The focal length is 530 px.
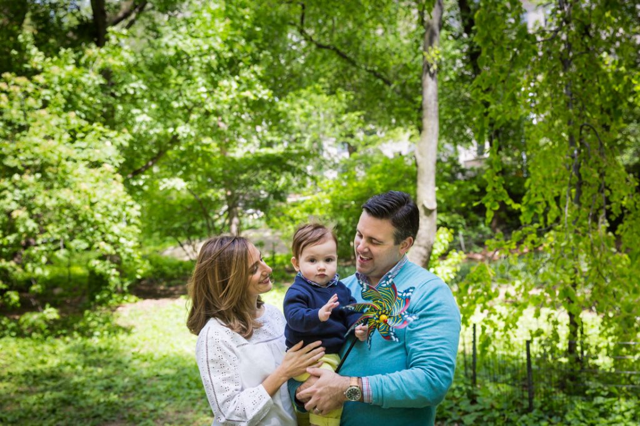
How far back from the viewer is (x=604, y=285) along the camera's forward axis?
423cm

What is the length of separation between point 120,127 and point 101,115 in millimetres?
408

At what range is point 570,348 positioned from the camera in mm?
5250

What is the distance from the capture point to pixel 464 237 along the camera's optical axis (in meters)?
15.4

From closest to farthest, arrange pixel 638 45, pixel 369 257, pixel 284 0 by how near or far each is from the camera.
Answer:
pixel 369 257 → pixel 638 45 → pixel 284 0

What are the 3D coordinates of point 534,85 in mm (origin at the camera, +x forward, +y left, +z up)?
(4527, -1838, 1092)

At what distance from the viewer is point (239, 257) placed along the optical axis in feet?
7.22

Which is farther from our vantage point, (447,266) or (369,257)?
(447,266)

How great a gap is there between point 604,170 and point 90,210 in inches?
277

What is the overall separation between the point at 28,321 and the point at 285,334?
8.66m

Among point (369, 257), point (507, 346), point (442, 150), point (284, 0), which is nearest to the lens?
point (369, 257)

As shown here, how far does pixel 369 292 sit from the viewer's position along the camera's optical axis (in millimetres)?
2064

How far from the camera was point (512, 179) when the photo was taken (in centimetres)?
1468

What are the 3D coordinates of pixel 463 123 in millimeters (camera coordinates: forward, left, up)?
(13469, -3664, 2291)

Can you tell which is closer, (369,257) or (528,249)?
(369,257)

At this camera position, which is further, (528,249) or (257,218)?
(257,218)

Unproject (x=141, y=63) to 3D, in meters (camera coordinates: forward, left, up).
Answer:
(11.85, 4.01, 3.36)

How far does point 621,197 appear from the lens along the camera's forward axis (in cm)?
451

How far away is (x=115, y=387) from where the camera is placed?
690cm

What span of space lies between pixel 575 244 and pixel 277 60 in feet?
36.3

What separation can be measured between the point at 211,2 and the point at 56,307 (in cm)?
757

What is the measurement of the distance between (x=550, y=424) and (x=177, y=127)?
26.7 feet

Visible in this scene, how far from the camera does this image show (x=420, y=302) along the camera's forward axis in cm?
189
